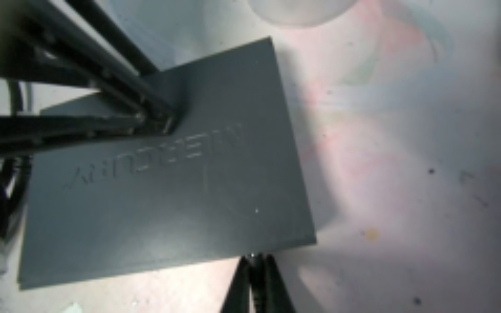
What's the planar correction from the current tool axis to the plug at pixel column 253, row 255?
0.0cm to the right; 1.3cm up
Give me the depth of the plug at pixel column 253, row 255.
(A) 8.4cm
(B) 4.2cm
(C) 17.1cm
A
